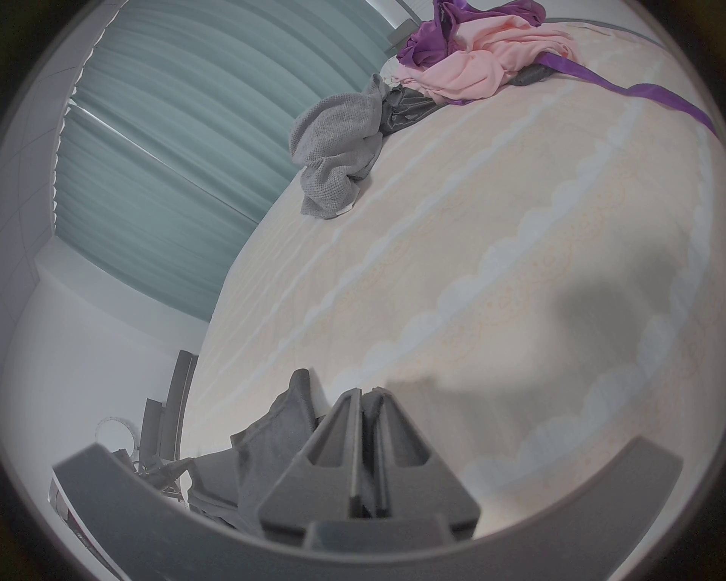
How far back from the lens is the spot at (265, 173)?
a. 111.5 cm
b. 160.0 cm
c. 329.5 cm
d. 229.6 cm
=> a.
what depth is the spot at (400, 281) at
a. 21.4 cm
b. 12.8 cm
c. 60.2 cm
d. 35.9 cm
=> b.
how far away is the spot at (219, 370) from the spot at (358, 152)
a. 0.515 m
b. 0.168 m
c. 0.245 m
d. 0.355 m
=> a.
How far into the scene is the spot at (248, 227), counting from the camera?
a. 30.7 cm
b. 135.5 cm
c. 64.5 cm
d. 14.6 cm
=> b.
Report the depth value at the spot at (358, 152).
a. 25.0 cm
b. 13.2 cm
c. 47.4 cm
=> a.
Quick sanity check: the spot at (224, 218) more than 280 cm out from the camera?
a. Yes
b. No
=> b.
